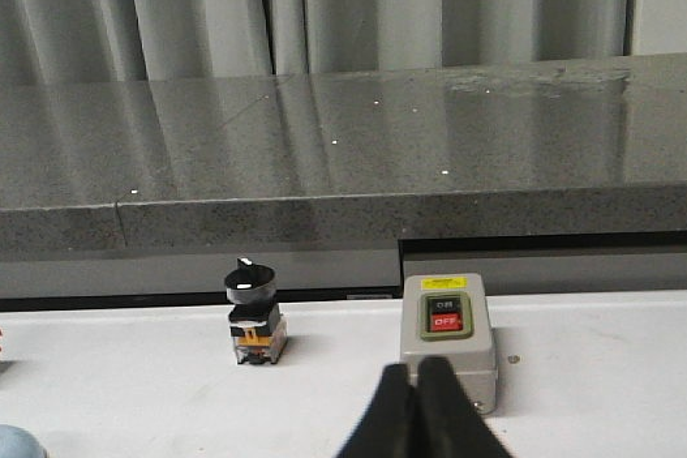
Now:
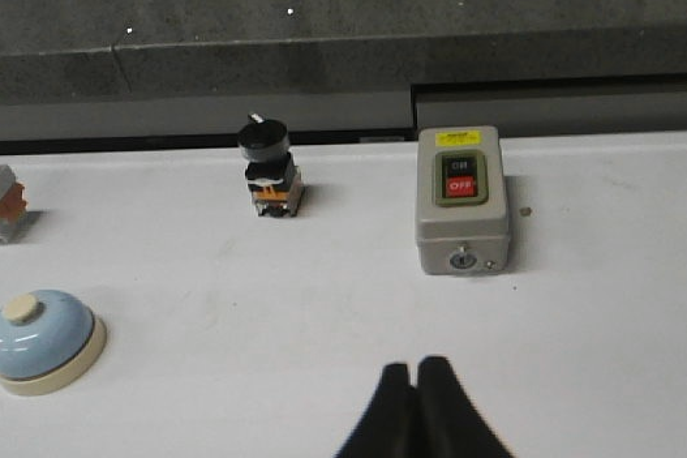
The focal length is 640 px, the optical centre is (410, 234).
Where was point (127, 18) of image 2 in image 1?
[133, 184]
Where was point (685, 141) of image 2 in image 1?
[668, 300]
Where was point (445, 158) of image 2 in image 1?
[430, 299]
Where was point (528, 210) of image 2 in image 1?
[516, 358]
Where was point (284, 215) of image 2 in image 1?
[264, 364]
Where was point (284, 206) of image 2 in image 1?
[266, 353]
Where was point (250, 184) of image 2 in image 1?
[233, 327]
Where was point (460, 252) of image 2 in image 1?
hidden
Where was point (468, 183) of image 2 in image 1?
[453, 319]
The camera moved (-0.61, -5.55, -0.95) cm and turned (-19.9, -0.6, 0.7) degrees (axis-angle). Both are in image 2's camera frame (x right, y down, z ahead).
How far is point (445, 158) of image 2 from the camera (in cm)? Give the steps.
Same point in image 1: (430, 299)
Lens distortion: small
Without the rotation = (430, 299) rotated by (19.9, 0.6, -0.7) degrees = (437, 73)
Shift in y = 73 - 158 = -85 px
Pixels from centre = 73 - 234 = -161 px
Depth = (focal length * move down - pixels from centre * move ahead) / shift = (640 * (-5.55) - (-161) * (-0.95)) / (-85) = (-3552 - 152.95) / (-85) = -3704.95 / (-85) = 43.6 cm
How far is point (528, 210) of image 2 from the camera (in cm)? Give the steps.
Same point in image 1: (516, 358)
Lens distortion: small
Without the rotation = (516, 358) rotated by (19.9, 0.6, -0.7) degrees = (522, 132)
Shift in y = 132 - 210 = -78 px
Pixels from centre = 132 - 234 = -102 px
Depth = (focal length * move down - pixels from centre * move ahead) / shift = (640 * (-5.55) - (-102) * (-0.95)) / (-78) = (-3552 - 96.9) / (-78) = -3648.9 / (-78) = 46.8 cm
